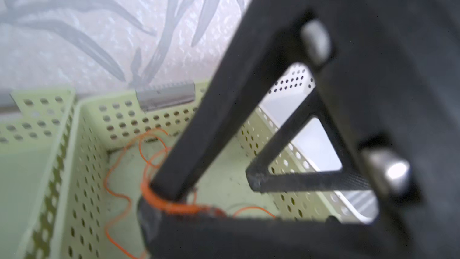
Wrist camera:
How far is the pale green perforated plastic basket at column 19, row 148 displaced sideways from the gripper fingers?
Options: left by 32.4 cm | right by 32.4 cm
-> left by 32.4 cm
How far in front of the tool tip does the pale green perforated plastic basket at column 19, row 148 sit along the approach axis, ignoring sideways offset?
Options: 16.9 cm | 31.8 cm
-> 16.9 cm
